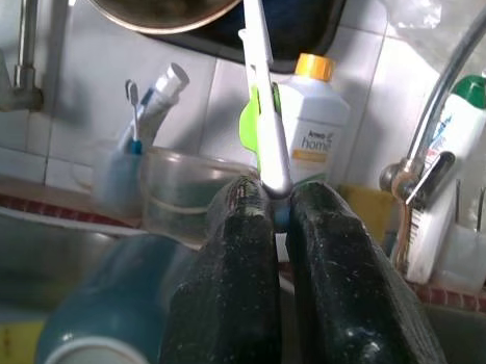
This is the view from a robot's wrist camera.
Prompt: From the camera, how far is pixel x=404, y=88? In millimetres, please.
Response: Roughly 509 mm.

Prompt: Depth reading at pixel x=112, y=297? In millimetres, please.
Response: Roughly 215 mm.

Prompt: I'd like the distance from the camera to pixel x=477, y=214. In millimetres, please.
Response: Roughly 474 mm.

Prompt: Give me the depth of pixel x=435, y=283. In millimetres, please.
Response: Roughly 503 mm.

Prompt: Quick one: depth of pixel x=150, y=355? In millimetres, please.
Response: Roughly 195 mm.

